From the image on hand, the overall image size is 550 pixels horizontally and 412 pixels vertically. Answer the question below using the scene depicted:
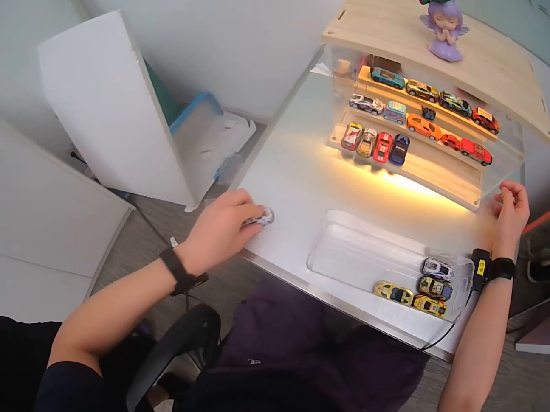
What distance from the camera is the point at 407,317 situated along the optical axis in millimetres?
364

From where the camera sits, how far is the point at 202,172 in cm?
134.4

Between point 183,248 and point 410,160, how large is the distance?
1.379 feet

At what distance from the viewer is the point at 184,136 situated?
1338mm

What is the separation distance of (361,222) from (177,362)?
109.6 centimetres

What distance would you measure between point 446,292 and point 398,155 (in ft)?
0.824

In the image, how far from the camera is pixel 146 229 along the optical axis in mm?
1329

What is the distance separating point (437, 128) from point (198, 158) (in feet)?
3.883

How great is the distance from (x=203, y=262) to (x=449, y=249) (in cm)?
42.7

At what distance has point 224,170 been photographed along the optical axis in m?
1.384

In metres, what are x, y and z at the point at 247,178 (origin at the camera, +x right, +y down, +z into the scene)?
(-0.067, -0.067, 0.635)

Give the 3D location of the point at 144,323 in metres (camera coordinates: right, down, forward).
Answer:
(-0.590, 0.540, 1.006)

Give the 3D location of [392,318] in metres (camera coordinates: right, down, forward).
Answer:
(0.197, 0.180, 0.368)

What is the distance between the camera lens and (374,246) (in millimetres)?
412

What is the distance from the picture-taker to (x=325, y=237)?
1.430 feet

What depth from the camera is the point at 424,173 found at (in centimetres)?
43.3

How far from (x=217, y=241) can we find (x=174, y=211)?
111.5 cm

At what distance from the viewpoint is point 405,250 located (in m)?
0.399
